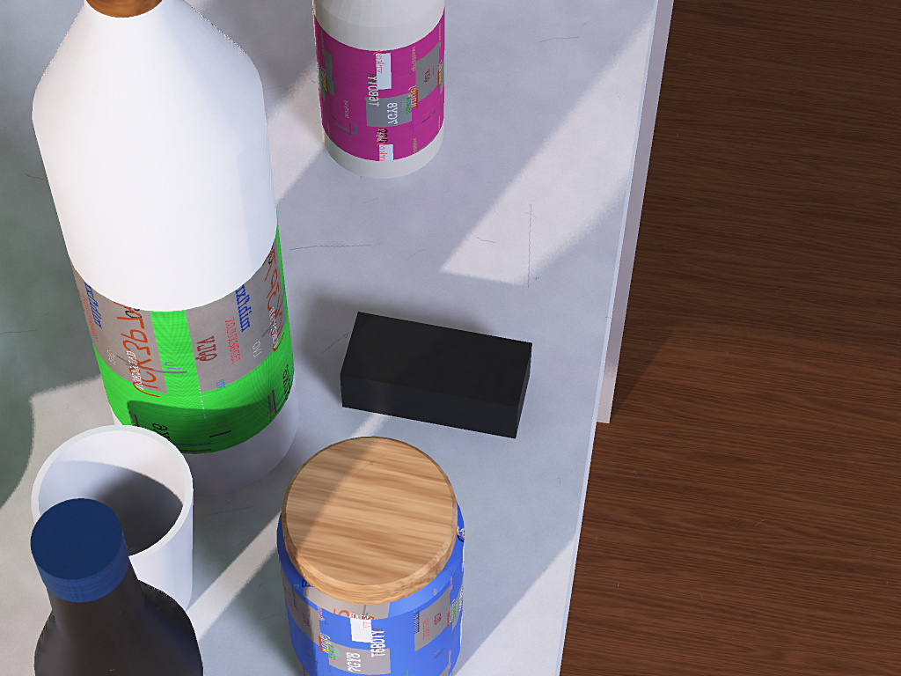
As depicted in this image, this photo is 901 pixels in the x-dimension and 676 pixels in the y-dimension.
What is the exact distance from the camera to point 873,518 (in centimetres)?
169.7

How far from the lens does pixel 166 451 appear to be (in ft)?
2.63

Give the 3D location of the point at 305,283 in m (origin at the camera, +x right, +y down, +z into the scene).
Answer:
(-0.074, -0.027, 0.959)

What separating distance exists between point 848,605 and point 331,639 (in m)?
0.97

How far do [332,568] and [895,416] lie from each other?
3.678ft

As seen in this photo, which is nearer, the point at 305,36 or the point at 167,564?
the point at 167,564

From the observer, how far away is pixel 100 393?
0.92 metres

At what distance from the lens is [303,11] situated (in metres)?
1.06

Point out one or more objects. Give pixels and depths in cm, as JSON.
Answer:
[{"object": "block", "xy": [435, 374], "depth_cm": 89.5}]

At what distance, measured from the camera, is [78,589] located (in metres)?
0.62

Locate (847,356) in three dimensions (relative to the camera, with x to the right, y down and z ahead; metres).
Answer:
(0.377, 0.017, 1.793)

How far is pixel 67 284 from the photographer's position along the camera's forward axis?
37.71 inches

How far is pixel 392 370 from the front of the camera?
0.90 m

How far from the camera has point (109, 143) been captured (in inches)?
27.13

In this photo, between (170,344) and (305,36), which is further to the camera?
(305,36)

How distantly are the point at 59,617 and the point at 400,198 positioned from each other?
1.307 ft

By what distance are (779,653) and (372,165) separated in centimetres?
80.1

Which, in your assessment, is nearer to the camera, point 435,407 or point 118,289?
point 118,289
